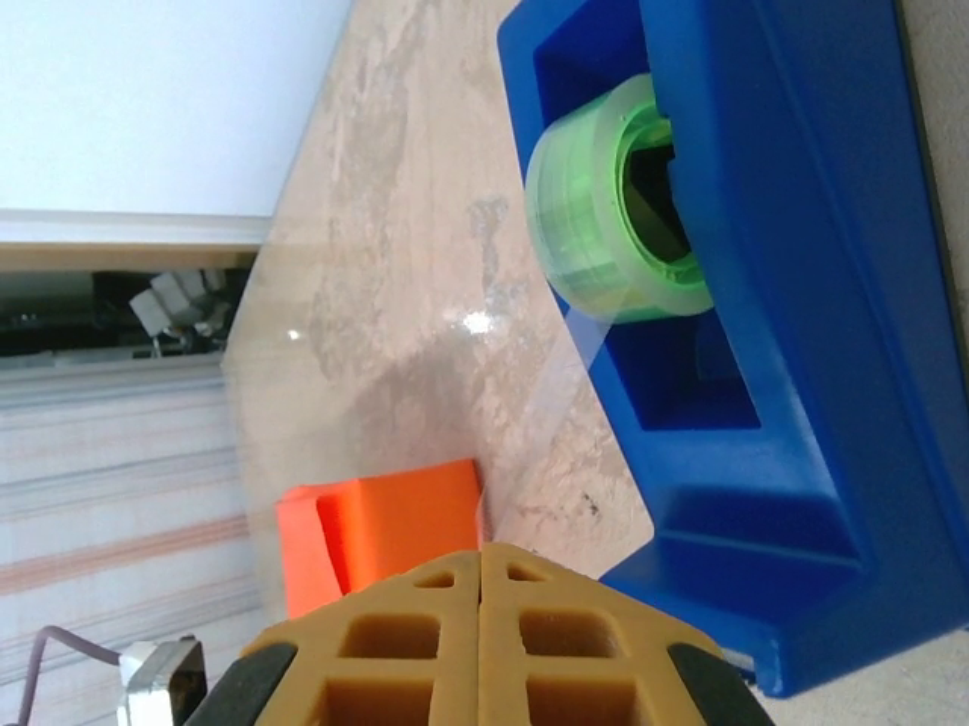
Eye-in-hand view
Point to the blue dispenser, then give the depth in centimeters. x=818, y=378, 10 centimeters
